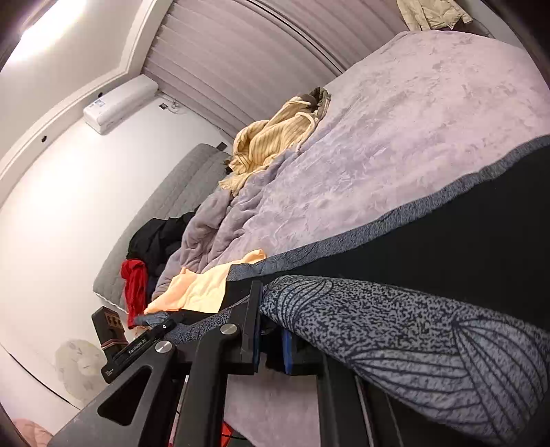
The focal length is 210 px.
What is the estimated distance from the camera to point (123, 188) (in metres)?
1.421

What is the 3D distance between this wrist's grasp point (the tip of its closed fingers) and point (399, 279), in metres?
0.149

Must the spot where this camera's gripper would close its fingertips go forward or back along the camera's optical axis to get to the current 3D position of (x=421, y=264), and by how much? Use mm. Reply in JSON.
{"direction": "forward", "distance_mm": 45}

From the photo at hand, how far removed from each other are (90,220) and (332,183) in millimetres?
1685

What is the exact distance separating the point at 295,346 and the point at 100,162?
2.061 m

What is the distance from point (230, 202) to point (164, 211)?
77.6 cm

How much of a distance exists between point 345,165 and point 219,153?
5.702ft

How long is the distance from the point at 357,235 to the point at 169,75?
2.556 meters

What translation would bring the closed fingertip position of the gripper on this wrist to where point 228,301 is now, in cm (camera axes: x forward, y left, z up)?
(34.5, 9.7, -12.0)

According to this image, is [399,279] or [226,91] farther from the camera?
[226,91]

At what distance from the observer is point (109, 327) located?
0.228 metres

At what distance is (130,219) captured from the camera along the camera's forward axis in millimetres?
1396

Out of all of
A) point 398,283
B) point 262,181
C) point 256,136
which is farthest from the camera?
point 256,136

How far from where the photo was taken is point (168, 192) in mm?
1502

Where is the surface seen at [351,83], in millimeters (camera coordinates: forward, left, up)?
(771, -396, 730)

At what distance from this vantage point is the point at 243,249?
0.636m

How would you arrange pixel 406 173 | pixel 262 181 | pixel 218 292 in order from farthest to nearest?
pixel 262 181 → pixel 218 292 → pixel 406 173

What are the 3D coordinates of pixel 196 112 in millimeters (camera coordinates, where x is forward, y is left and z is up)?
(2112, 864, 1446)

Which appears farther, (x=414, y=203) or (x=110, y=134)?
(x=110, y=134)

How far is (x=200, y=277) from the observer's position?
0.743 m

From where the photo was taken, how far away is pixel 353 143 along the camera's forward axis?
1.443 feet

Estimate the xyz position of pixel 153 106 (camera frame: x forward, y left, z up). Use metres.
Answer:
(1.800, 1.309, 1.451)

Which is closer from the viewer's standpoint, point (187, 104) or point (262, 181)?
point (262, 181)

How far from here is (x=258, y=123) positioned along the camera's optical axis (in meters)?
0.948

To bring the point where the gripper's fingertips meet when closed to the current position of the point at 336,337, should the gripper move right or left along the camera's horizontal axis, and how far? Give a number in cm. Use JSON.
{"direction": "right", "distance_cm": 2.1}

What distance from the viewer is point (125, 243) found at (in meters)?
1.210

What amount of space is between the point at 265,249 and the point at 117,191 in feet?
5.105
